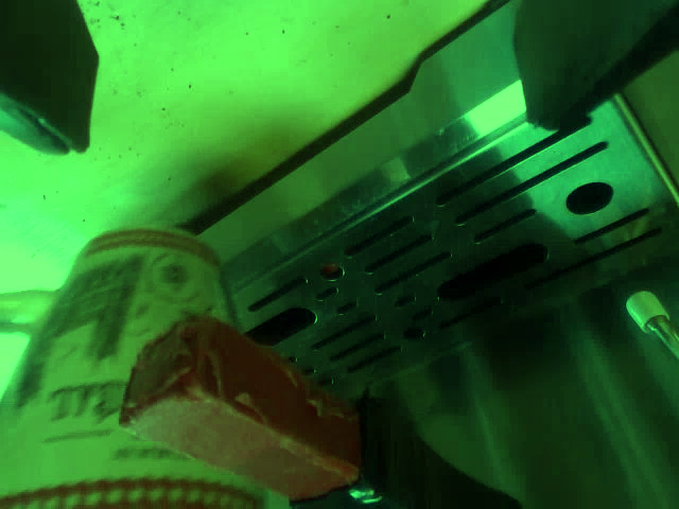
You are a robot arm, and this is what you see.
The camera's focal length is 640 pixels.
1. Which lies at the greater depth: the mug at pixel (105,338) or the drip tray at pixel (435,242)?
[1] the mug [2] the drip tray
[2]
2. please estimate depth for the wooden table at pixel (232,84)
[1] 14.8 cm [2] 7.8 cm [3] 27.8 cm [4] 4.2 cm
[3]
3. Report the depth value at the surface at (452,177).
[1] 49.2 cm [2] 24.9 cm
[2]
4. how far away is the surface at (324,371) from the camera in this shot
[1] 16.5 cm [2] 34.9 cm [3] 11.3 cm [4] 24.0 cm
[2]
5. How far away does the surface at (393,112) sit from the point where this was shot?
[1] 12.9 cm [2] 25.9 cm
[2]
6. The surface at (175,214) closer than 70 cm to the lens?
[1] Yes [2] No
[1]
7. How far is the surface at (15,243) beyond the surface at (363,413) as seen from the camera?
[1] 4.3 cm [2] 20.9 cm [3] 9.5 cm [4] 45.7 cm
[2]
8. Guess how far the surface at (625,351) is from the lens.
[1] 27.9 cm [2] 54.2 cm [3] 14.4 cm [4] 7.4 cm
[1]
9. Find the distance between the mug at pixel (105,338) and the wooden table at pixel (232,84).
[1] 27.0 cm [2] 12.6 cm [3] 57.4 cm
[2]
